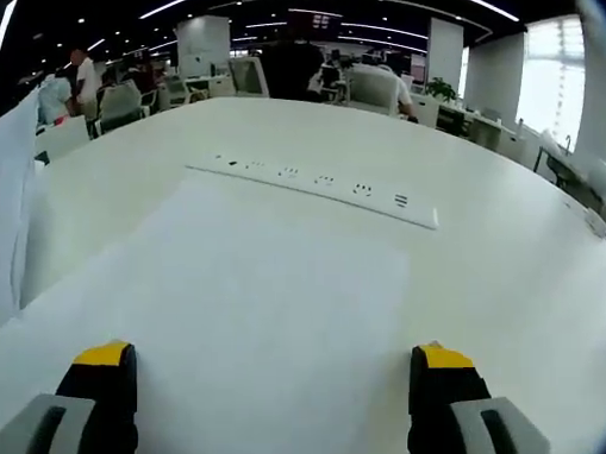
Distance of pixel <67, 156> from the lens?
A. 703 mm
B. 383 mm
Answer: B. 383 mm
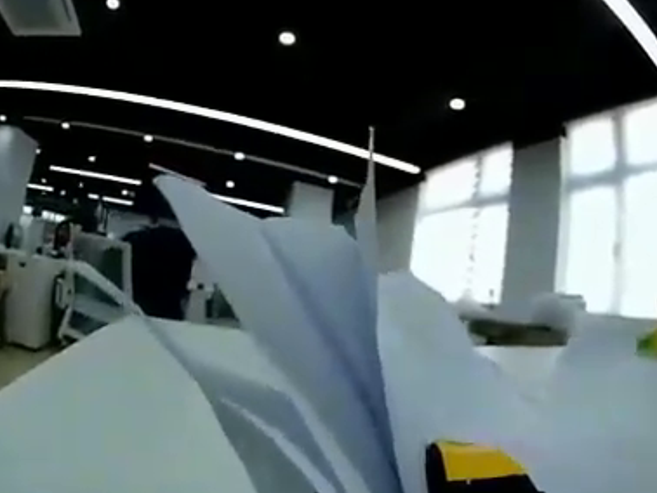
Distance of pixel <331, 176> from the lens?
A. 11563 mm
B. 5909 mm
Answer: B. 5909 mm
